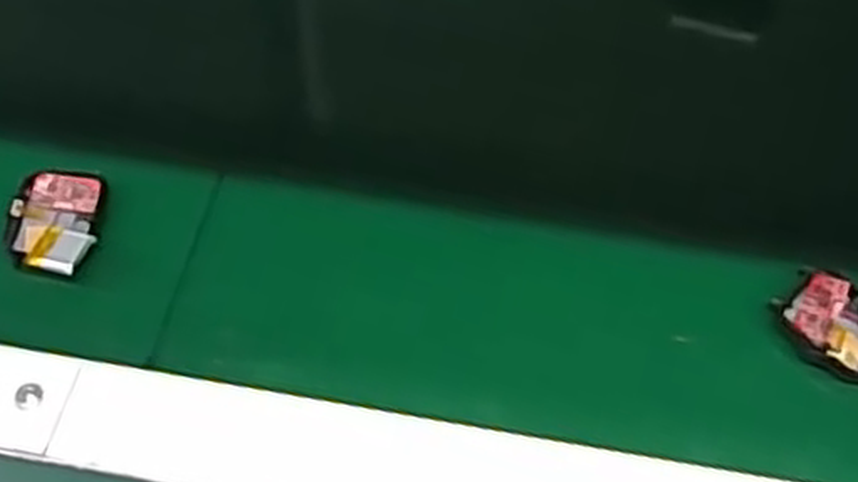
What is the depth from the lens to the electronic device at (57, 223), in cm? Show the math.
Edges: (56, 171), (56, 275)
Physical span across the line of sight: about 4.5 cm
Span in pixels = 275 - 171 = 104 px
Focal length: about 1060 px
Distance from the camera = focal length * physical span / span in pixels = 1060 * 4.5 / 104 = 45.9 cm
